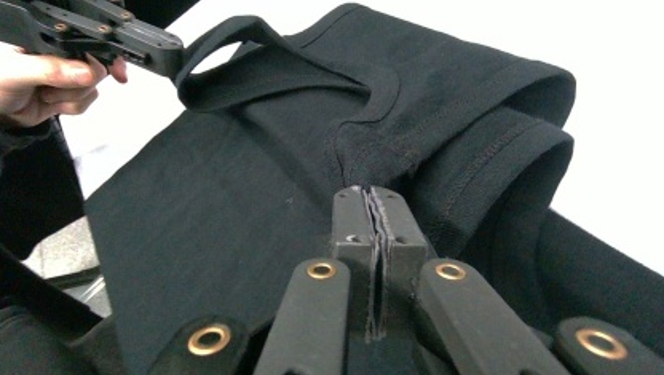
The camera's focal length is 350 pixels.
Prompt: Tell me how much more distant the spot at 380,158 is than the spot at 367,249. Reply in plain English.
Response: Approximately 7.6 cm.

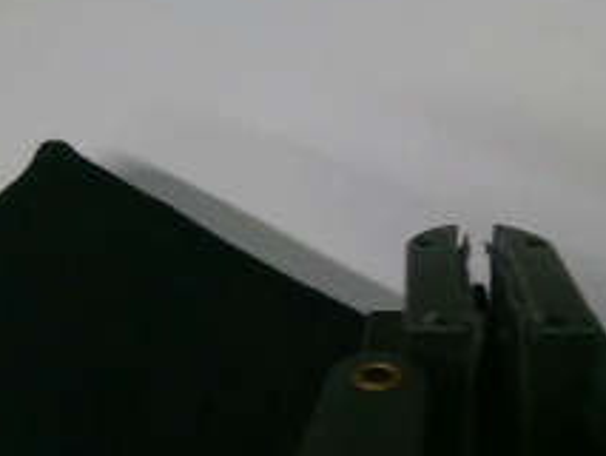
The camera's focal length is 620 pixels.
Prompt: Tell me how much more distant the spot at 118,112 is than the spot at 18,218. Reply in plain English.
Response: Approximately 4.1 cm.

